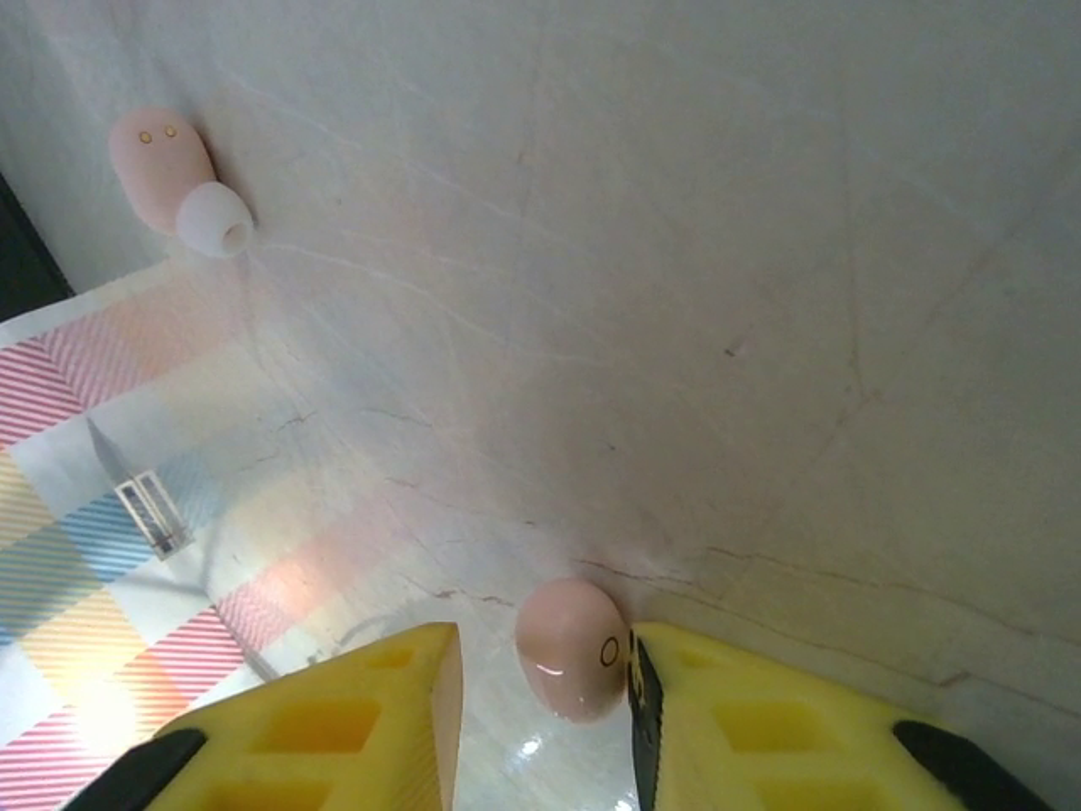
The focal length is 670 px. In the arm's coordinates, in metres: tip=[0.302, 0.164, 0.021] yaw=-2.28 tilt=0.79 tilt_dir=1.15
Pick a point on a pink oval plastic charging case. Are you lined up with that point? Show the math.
Pink oval plastic charging case: pixel (571, 637)
Going straight down, the gripper lands at: (543, 657)
Error right in the picture ≈ 0.003 m
Error up in the picture ≈ 0.004 m
Picture right, in the arm's axes = (cos(yaw), sin(yaw)) = (cos(-2.28), sin(-2.28)) = (-0.651, -0.759)
Picture up, in the arm's axes = (-sin(yaw), cos(yaw)) = (0.759, -0.651)
Move = error right · picture right + error up · picture up = 0.003 · (-0.651, -0.759) + 0.004 · (0.759, -0.651) = (0.001, -0.005) m
Goal = tip + move = (0.302, 0.164) + (0.001, -0.005) = (0.303, 0.159) m
Length of the move = √(0.001² + (-0.005)²) = 0.005 m
Lined up (within 0.02 m)? 0.005 < 0.02, so yes
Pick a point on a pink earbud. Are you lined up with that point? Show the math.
Pink earbud: pixel (159, 156)
Going straight down, the gripper lands at: (543, 657)
Error right in the picture ≈ -0.088 m
Error up in the picture ≈ 0.051 m
Picture right, in the arm's axes = (cos(yaw), sin(yaw)) = (cos(-2.28), sin(-2.28)) = (-0.651, -0.759)
Picture up, in the arm's axes = (-sin(yaw), cos(yaw)) = (0.759, -0.651)
Move = error right · picture right + error up · picture up = -0.088 · (-0.651, -0.759) + 0.051 · (0.759, -0.651) = (0.096, 0.034) m
Goal = tip + move = (0.302, 0.164) + (0.096, 0.034) = (0.398, 0.198) m
Length of the move = √(0.096² + 0.034²) = 0.102 m
Lined up (within 0.02 m)? 0.102 ≥ 0.02, so no
